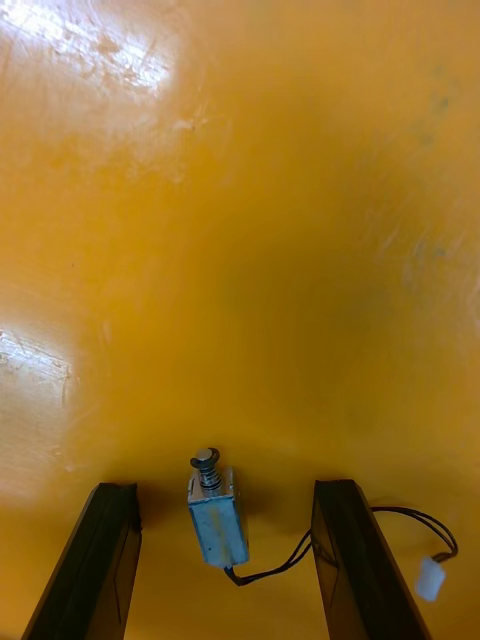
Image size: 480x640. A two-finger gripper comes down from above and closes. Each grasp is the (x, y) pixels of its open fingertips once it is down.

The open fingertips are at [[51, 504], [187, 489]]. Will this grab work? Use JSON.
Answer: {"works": false, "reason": "finger_hits_object"}

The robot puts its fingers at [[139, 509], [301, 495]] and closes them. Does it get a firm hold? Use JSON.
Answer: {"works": true}

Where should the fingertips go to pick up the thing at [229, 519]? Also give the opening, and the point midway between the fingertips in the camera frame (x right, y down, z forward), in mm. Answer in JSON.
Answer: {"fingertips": [[150, 510], [287, 494]], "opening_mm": 34, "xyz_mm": [-3, 47, 96]}

